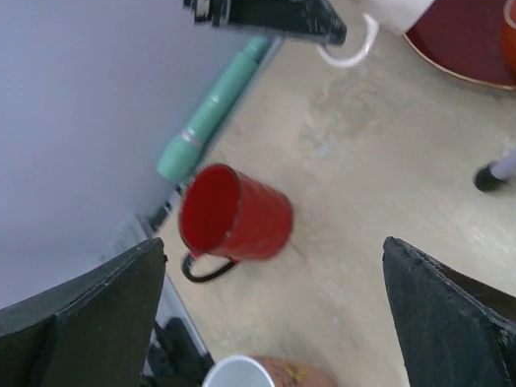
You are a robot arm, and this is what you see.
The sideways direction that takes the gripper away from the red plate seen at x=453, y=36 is left.
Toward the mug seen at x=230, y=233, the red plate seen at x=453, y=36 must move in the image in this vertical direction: down.
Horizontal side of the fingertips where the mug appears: left
